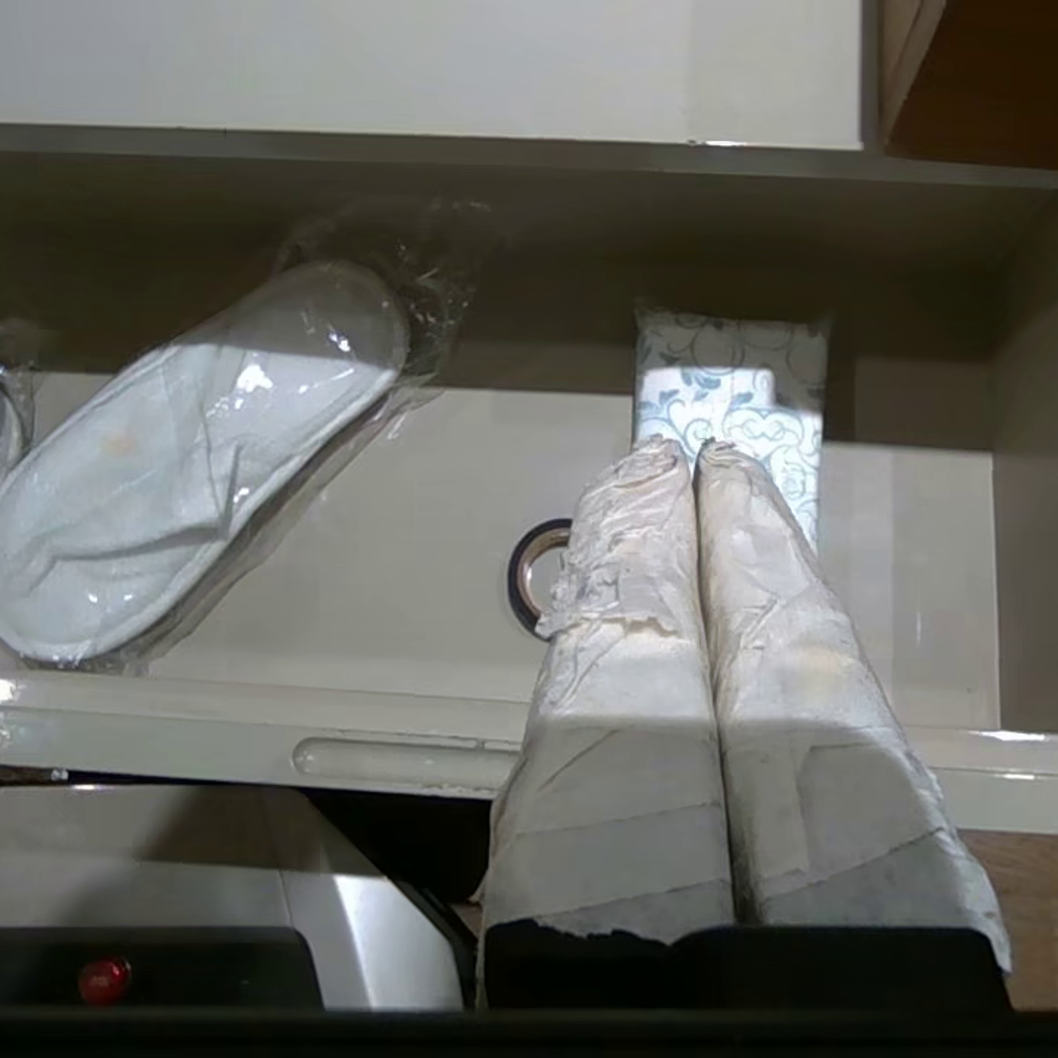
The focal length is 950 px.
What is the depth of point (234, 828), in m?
0.618
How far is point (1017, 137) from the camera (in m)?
0.326
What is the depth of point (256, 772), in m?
0.336
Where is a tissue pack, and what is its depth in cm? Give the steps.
Location: (731, 382)
Endpoints: (633, 423), (821, 431)
Apparent span = √((821 − 633)² + (431 − 423)²) = 188 px
Actual span ≈ 9.9 cm
Distance from the camera = focal length × actual span / apparent span = 950 × 9.9 / 188 = 50.0 cm
